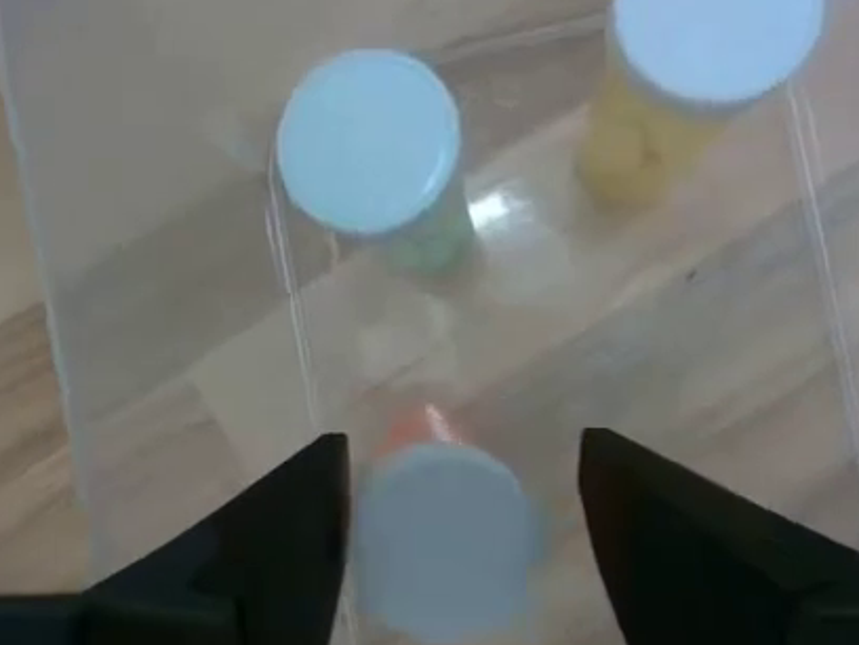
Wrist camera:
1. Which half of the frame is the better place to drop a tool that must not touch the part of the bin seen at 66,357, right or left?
right
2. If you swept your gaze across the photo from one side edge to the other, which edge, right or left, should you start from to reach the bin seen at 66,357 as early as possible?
left
